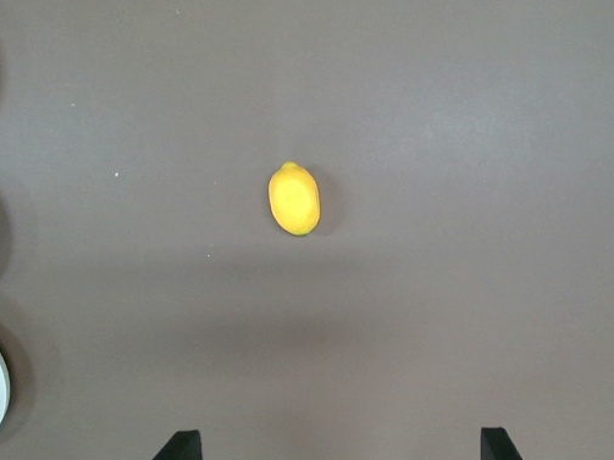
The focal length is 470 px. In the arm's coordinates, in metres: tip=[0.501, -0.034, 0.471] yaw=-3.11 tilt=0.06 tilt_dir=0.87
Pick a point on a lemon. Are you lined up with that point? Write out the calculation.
Lemon: pixel (294, 205)
Where the gripper would land: (374, 253)
Gap right in the image: about -0.095 m
Gap up in the image: about 0.067 m
Image right, in the arm's axes = (cos(yaw), sin(yaw)) = (cos(-3.11), sin(-3.11)) = (-1.000, -0.032)
Image up, in the arm's axes = (-sin(yaw), cos(yaw)) = (0.032, -1.000)
Move = gap right * image right + gap up * image up = -0.095 * (-1.000, -0.032) + 0.067 * (0.032, -1.000) = (0.097, -0.064) m
Target = tip + move = (0.501, -0.034) + (0.097, -0.064) = (0.598, -0.098) m
Length of the move = sqrt(0.097^2 + (-0.064)^2) = 0.116 m
Lined up (within 0.02 m)? 0.116 >= 0.02, so no
